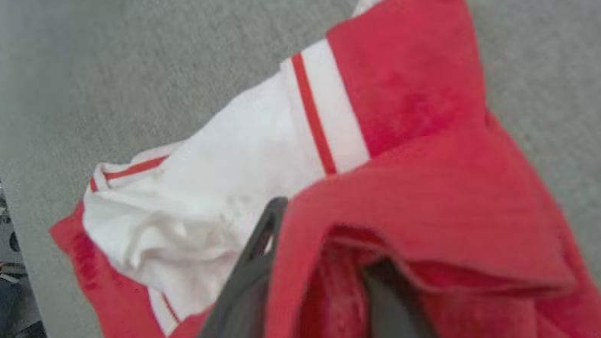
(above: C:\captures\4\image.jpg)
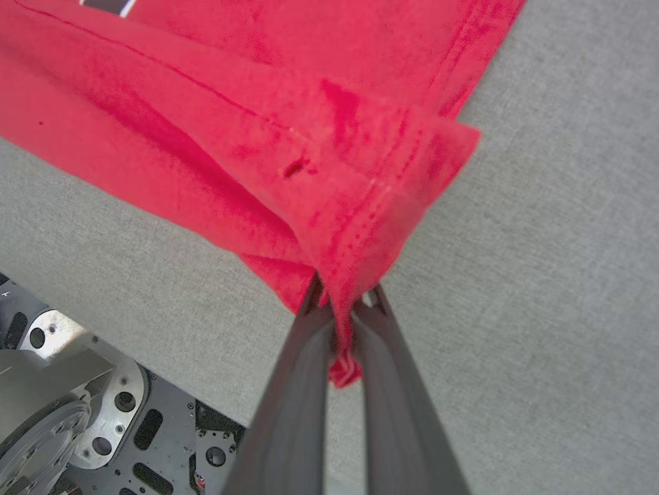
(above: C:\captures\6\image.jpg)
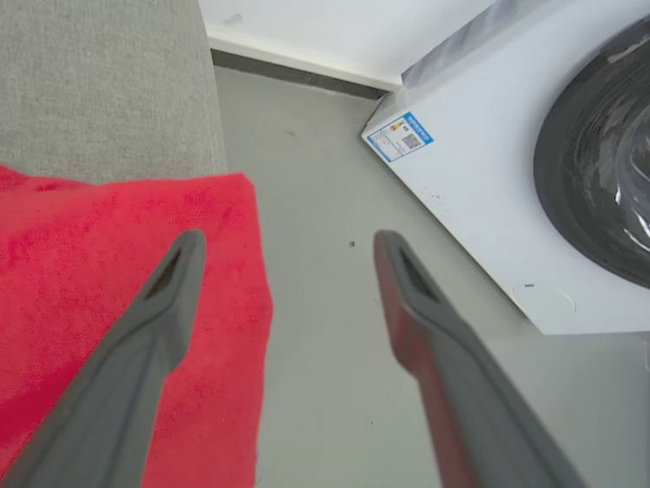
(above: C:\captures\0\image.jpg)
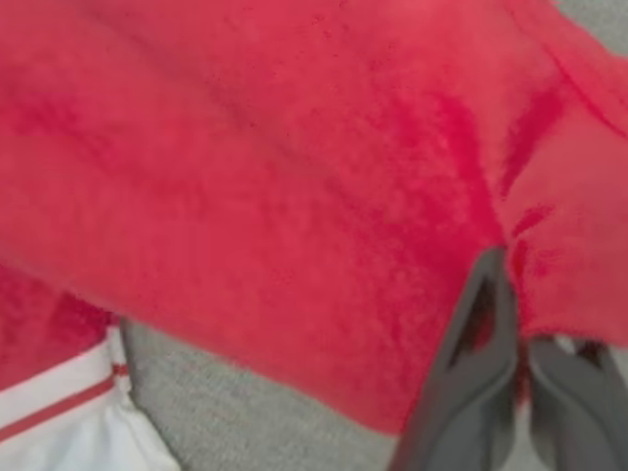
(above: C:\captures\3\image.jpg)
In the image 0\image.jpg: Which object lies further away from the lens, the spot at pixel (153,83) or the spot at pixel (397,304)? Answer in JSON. {"estimate": "spot at pixel (153,83)"}
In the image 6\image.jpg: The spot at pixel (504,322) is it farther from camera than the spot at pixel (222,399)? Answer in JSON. {"estimate": false}
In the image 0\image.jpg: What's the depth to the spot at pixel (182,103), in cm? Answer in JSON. {"estimate_cm": 22.8}
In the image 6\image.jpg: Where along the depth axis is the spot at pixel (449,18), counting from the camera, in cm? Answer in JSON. {"estimate_cm": 14.0}
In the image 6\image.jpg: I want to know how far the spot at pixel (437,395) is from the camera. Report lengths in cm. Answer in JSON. {"estimate_cm": 16.7}
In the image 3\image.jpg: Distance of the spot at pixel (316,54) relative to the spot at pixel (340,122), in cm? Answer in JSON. {"estimate_cm": 2.3}
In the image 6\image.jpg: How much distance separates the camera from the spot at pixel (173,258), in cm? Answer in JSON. {"estimate_cm": 17.6}
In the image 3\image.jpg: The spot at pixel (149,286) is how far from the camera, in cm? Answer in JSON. {"estimate_cm": 22.6}
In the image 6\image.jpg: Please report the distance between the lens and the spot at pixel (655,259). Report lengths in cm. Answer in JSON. {"estimate_cm": 14.3}
